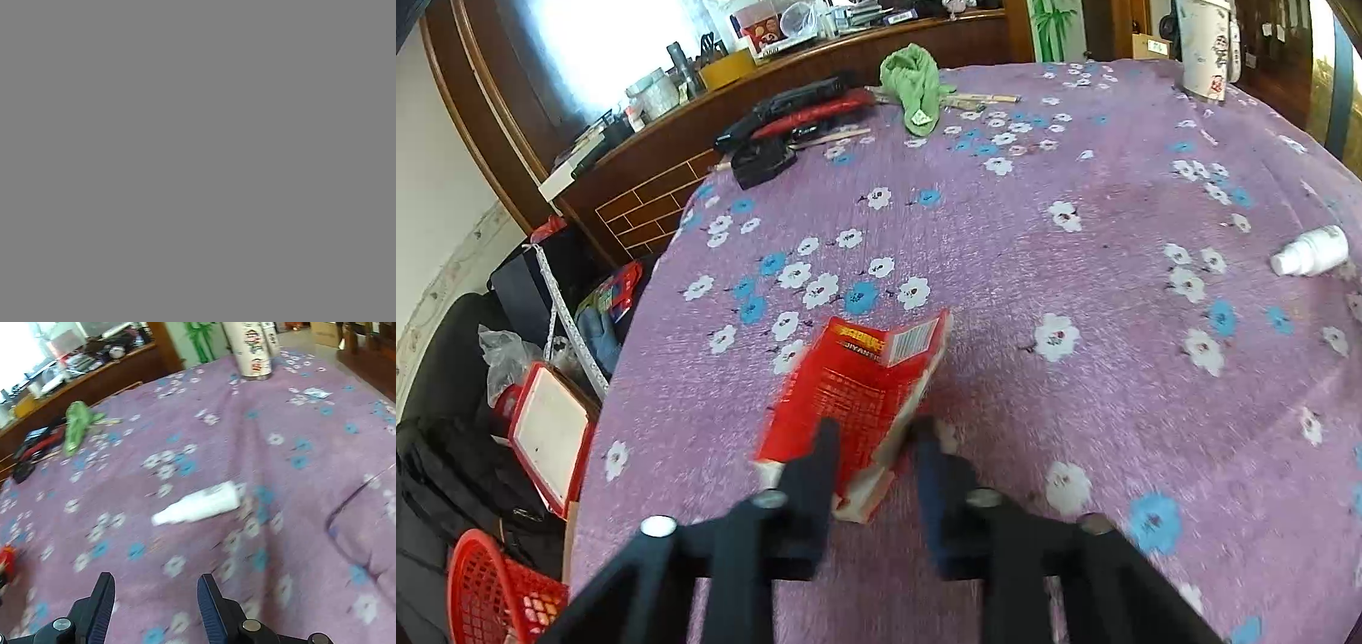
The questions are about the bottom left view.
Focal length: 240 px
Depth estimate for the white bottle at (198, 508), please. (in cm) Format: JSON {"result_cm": 25.1}
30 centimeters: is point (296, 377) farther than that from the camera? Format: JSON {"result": true}
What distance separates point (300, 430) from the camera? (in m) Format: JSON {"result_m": 0.316}
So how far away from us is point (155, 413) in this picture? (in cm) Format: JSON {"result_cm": 48.7}
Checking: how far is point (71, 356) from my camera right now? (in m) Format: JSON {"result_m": 0.716}
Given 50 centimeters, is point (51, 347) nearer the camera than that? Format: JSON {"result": false}
